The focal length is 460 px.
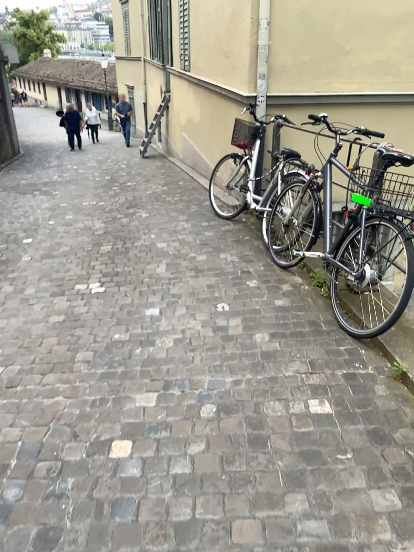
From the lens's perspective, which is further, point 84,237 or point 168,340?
point 84,237

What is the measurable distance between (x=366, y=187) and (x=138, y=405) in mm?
1914

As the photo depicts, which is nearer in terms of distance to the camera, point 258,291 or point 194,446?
point 194,446

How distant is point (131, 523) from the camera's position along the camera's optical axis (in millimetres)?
1601

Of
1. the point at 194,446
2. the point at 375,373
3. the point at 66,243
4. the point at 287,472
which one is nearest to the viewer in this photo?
the point at 287,472

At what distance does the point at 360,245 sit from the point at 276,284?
78cm

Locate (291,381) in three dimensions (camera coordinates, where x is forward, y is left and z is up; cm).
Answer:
(230, -42, -56)

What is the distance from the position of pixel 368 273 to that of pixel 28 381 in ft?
6.55

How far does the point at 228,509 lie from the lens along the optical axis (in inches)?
64.4

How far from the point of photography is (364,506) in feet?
5.31

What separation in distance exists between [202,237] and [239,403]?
8.22 feet

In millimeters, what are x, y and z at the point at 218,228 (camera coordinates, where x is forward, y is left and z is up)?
(4699, -119, 421)

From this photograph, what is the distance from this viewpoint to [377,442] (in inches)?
74.8

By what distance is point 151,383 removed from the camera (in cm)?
234

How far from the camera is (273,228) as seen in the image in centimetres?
435

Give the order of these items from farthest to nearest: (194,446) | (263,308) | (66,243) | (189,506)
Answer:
(66,243), (263,308), (194,446), (189,506)

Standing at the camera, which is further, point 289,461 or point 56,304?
point 56,304

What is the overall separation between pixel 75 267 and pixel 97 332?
3.93ft

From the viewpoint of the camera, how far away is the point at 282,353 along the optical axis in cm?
254

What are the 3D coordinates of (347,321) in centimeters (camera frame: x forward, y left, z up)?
(282, -86, -31)

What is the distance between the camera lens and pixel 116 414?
7.02 feet

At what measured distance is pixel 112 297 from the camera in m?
3.31

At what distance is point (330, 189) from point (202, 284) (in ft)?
3.69
